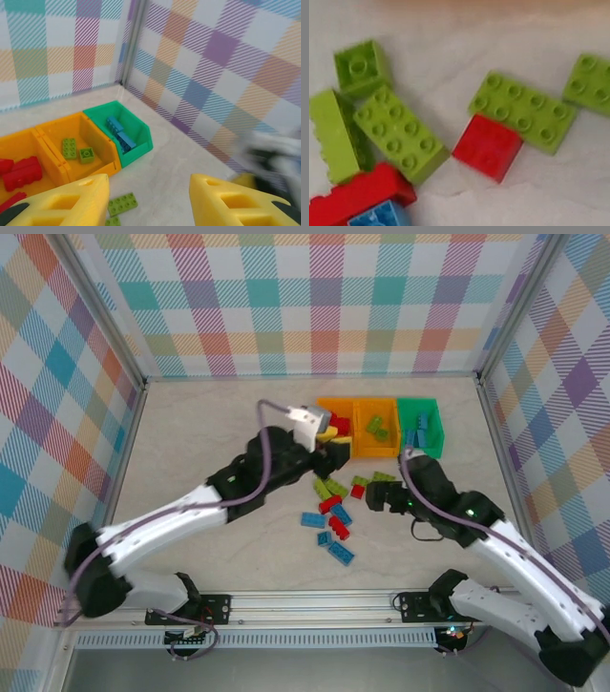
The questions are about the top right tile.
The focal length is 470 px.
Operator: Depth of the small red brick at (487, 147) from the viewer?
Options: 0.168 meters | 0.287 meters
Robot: 0.287 meters
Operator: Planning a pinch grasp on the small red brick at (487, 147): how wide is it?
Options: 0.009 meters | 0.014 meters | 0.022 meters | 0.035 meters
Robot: 0.035 meters
